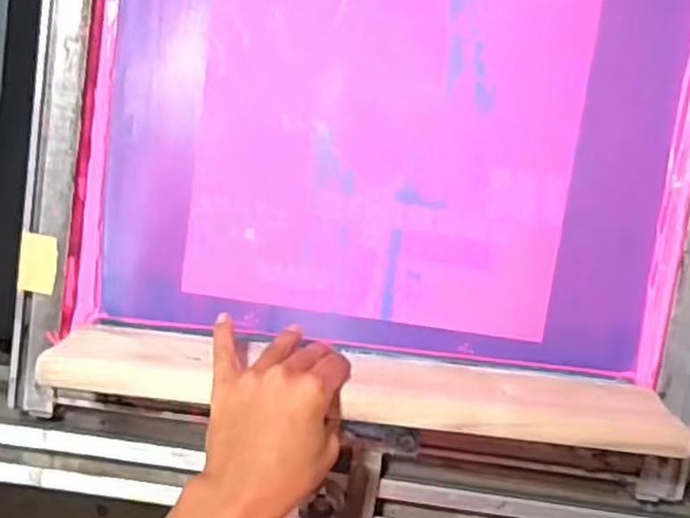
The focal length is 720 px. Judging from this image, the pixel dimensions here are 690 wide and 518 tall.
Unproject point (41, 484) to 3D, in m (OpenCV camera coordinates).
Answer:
(-0.257, 0.191, 0.608)

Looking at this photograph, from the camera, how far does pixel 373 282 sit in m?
0.616

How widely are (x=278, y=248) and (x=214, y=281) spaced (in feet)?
0.203

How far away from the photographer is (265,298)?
622mm

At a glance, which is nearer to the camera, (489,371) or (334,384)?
(334,384)

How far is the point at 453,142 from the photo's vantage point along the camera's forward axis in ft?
1.977

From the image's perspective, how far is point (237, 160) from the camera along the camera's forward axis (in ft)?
2.008

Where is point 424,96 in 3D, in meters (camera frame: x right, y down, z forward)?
(0.066, -0.135, 0.600)

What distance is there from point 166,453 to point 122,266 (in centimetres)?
16.4

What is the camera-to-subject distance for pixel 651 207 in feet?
1.980

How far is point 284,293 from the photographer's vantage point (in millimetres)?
621

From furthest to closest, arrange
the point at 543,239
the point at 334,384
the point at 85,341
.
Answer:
the point at 543,239 → the point at 85,341 → the point at 334,384

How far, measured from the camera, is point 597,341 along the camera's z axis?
61.1cm

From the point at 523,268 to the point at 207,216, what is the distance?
27.4 cm

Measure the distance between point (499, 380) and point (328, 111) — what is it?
26.1 cm

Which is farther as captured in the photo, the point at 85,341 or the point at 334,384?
the point at 85,341

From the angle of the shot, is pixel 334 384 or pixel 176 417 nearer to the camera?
pixel 334 384

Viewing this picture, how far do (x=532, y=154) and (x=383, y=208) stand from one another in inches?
5.18

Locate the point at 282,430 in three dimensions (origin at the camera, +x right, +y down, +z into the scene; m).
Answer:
(-0.040, 0.110, 0.458)

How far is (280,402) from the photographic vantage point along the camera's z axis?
462 mm

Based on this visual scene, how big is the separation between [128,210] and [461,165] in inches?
11.22

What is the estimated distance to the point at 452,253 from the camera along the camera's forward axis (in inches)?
24.14

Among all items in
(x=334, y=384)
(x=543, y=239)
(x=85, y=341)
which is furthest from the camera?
(x=543, y=239)
